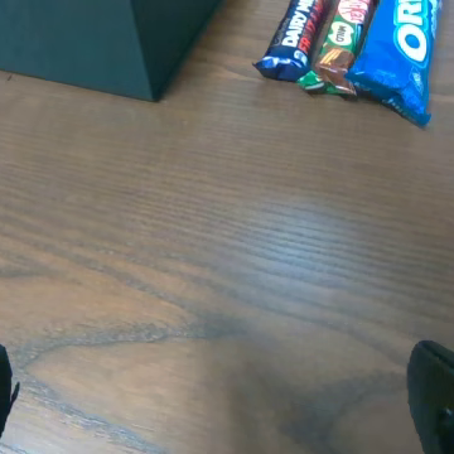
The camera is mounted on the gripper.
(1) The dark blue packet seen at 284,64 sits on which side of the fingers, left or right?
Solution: Right.
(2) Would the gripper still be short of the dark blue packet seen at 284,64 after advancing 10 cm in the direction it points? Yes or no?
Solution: Yes.
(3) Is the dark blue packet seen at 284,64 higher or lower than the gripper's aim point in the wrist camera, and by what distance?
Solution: 5.5 cm up.
